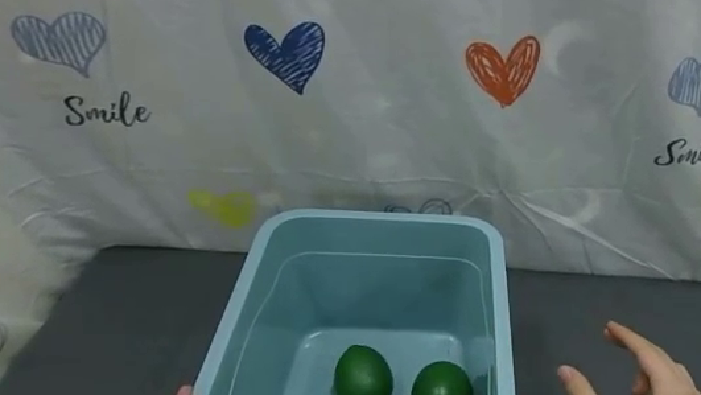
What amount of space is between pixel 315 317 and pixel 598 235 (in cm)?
34.5

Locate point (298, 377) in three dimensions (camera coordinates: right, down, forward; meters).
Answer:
(-0.049, 0.198, 0.675)

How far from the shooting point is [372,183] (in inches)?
28.63

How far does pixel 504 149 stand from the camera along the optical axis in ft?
2.128

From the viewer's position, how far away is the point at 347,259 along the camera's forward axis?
0.696 meters

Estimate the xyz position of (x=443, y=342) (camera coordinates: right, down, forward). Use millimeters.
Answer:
(104, 177, 718)

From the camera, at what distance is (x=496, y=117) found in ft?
2.061

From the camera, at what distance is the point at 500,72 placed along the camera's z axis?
59.7cm

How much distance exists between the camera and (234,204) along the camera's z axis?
2.626 ft

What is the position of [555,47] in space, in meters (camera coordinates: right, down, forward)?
(0.191, -0.156, 0.584)

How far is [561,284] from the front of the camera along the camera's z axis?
2.626 feet

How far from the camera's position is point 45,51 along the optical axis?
0.656m

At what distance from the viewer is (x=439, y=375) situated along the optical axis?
2.041ft
